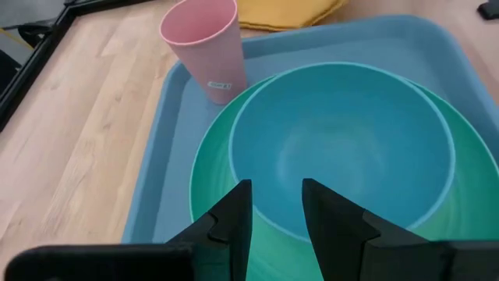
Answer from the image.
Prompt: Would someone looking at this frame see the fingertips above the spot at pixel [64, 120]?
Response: No

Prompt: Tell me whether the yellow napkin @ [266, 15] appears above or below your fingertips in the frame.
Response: Above

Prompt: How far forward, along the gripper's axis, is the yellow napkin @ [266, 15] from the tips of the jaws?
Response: Roughly 14.3 inches

